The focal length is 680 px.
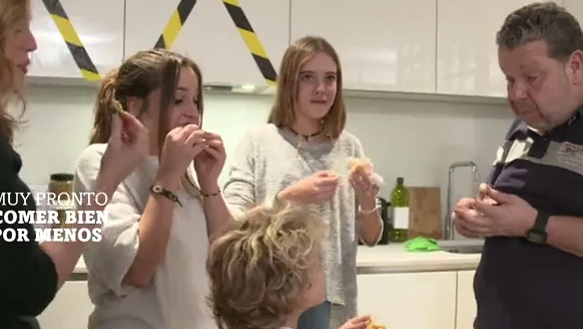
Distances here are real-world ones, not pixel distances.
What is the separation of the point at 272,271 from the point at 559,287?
62cm

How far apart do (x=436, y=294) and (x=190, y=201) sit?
1.37m

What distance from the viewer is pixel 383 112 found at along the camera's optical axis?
10.3 ft

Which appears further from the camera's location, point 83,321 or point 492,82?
point 492,82

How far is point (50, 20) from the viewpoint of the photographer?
2.47m

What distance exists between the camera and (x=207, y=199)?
149 centimetres

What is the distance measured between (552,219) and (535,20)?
42cm

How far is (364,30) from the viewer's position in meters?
2.75

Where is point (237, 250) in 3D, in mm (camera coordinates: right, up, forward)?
(-95, -152, 1212)

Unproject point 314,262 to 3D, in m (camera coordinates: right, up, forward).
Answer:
(0.04, -0.18, 1.26)

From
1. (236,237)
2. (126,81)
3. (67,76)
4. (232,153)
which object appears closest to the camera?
(236,237)

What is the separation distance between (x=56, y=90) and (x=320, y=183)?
1.48 metres

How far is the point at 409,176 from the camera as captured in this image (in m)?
3.16

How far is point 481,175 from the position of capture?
10.6 ft

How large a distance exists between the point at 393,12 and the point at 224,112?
821 millimetres

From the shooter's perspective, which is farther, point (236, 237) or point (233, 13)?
point (233, 13)

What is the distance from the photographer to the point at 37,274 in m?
1.02

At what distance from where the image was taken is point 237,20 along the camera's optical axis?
8.61ft

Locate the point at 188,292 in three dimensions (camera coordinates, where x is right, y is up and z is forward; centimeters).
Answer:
(-20, -25, 136)

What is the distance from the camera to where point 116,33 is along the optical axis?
2.53 meters

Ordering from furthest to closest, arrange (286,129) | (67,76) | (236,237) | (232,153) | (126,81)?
1. (232,153)
2. (67,76)
3. (286,129)
4. (126,81)
5. (236,237)

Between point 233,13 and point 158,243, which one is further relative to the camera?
point 233,13

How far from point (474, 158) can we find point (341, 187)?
4.72 ft
